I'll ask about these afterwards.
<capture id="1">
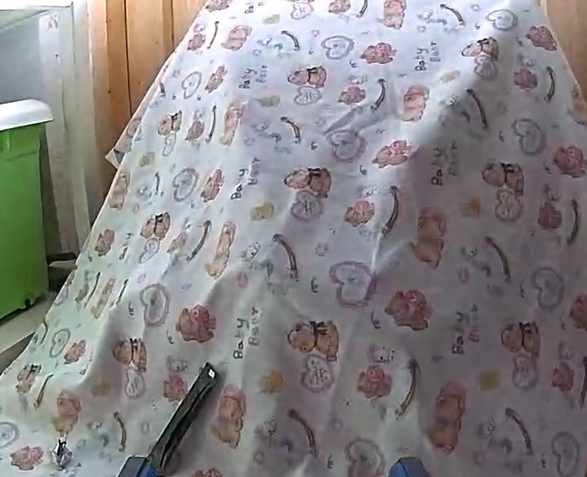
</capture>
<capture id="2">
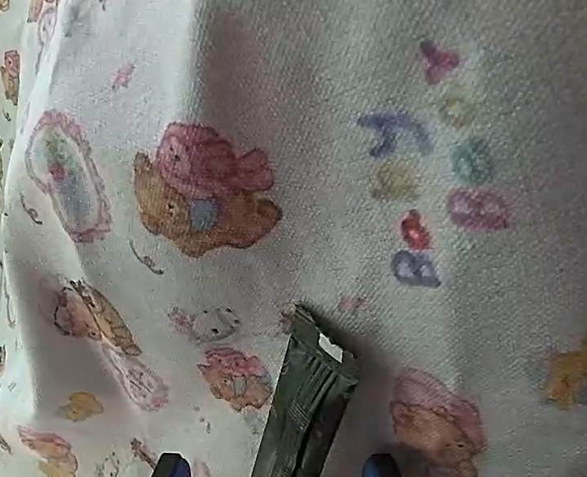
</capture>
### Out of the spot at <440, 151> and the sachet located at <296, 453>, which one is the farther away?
The sachet located at <296, 453>

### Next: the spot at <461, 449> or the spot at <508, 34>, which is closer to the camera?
The spot at <508, 34>

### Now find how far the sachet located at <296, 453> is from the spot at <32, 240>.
10.2 cm

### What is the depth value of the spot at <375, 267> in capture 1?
35.1 cm

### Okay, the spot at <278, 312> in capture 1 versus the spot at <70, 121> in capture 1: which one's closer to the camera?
The spot at <278, 312> in capture 1

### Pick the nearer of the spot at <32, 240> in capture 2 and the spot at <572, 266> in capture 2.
The spot at <572, 266> in capture 2

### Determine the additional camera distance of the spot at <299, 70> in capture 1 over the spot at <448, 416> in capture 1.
16.1 cm

